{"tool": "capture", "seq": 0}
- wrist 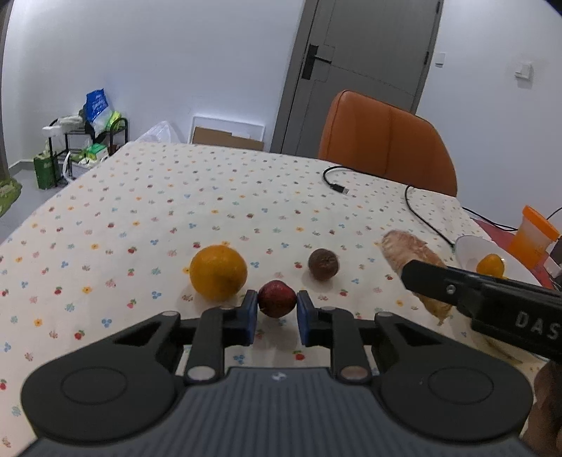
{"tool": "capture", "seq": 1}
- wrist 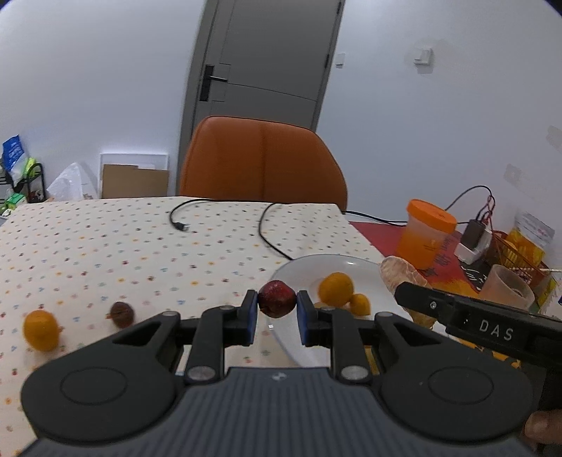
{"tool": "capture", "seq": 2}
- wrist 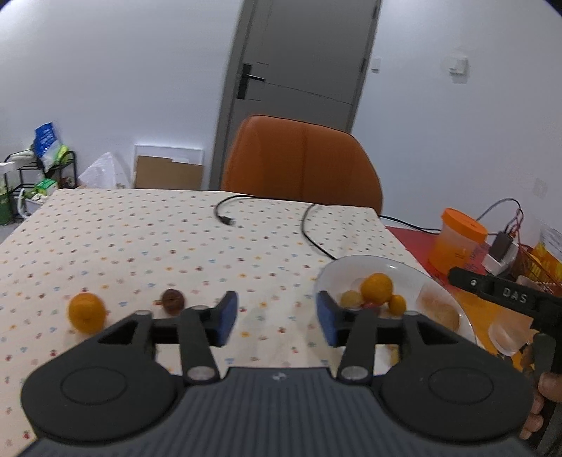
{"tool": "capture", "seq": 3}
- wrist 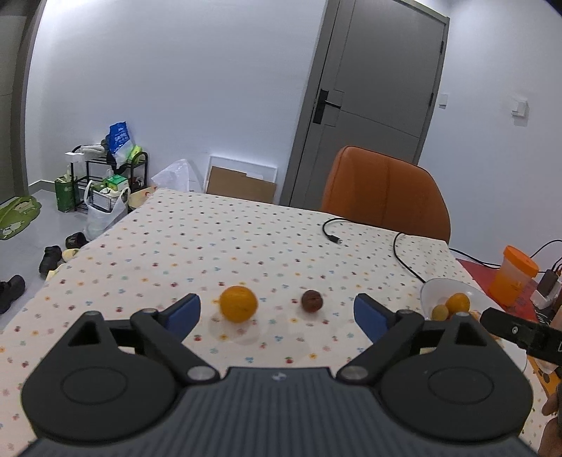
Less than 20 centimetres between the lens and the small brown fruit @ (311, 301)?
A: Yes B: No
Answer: B
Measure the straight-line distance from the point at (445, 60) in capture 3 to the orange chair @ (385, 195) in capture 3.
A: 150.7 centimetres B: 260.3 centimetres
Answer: A
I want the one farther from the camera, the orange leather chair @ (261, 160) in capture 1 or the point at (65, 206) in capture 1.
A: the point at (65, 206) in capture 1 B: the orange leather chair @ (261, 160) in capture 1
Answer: B
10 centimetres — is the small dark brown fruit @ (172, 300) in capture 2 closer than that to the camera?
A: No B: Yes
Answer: A
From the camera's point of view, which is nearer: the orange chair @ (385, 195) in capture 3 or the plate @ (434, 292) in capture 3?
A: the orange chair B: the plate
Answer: B
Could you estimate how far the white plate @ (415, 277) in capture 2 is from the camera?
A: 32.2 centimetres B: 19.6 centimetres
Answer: A
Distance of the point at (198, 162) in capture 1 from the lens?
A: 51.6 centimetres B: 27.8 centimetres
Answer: A
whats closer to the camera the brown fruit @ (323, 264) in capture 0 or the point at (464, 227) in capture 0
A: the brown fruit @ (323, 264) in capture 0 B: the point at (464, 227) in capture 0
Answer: A
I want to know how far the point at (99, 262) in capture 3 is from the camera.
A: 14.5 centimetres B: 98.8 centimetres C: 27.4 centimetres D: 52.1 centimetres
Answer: C
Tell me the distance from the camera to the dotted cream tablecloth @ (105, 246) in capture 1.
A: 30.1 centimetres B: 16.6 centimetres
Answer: A
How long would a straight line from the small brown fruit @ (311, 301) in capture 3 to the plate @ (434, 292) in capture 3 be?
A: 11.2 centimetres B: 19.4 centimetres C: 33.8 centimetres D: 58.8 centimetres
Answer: B
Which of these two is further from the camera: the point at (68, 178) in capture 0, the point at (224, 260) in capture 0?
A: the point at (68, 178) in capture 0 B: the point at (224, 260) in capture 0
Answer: A
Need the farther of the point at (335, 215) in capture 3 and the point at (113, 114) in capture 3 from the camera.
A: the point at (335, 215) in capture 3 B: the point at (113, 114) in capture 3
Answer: B
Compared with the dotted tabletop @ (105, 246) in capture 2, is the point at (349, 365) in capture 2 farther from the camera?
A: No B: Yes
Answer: A
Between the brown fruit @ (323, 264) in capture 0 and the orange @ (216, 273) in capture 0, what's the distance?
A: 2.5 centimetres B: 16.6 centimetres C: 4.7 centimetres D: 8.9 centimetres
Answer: D
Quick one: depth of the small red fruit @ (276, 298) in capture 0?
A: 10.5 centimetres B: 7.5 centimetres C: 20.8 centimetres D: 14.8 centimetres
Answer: D
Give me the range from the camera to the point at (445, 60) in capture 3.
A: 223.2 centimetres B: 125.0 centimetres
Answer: B
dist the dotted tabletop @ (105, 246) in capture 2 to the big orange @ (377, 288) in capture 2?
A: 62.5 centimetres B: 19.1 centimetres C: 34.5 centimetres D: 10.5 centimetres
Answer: C
